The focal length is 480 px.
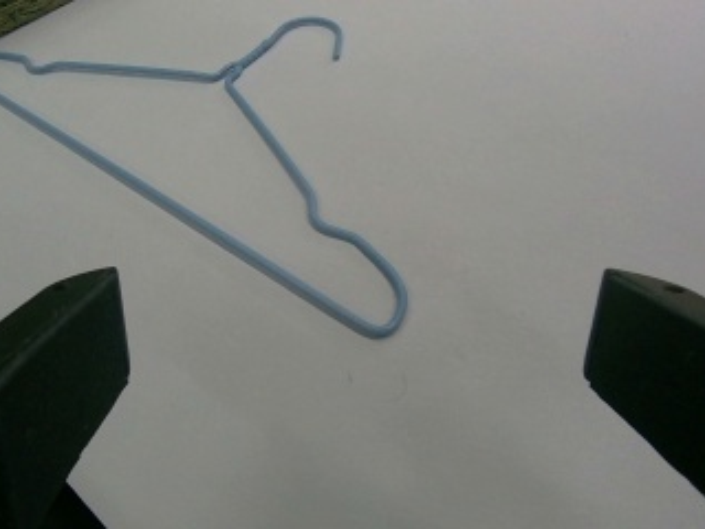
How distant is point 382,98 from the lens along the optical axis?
1.019ft

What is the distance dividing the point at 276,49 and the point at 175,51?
7.8 centimetres

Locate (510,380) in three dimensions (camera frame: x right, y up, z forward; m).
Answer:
(0.063, -0.047, 0.201)

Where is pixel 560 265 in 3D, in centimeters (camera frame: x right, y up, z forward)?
(9.7, -0.1, 23.4)

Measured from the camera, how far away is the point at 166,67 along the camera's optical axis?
336 mm

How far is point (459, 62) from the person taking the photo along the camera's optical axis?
1.085ft

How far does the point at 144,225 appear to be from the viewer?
250mm

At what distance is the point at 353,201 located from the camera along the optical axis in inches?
10.20

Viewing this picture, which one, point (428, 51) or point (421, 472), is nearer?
point (421, 472)

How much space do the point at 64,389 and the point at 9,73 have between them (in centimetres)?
38.2

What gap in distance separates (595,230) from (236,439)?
19.6cm

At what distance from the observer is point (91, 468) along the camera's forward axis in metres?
0.18

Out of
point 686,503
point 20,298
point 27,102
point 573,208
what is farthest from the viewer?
point 27,102

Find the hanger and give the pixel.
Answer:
[175,206]

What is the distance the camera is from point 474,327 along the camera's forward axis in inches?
8.47

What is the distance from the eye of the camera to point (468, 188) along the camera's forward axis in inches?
10.38

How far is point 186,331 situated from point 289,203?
8.8 cm

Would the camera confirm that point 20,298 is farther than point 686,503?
Yes
